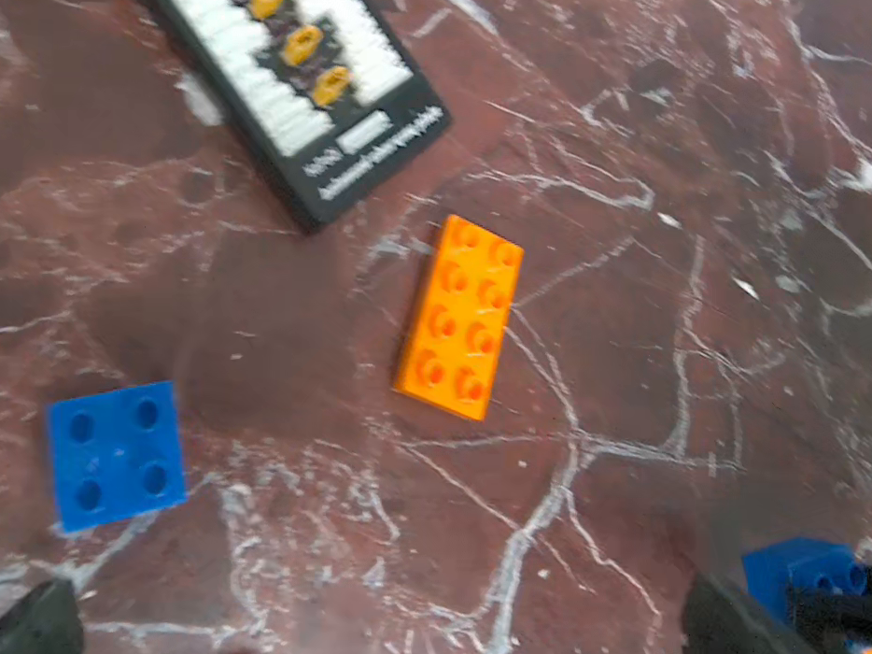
Q1. With only leftward moves allowed in the camera's view, which of the orange brick at (471, 280) or the small blue lego brick at (117, 451) should be moved to close the gap between them?
A1. the orange brick

Q2. From the camera's angle, does the orange brick at (471, 280) head right if it's pushed at the small blue lego brick at (117, 451)?
A2. no

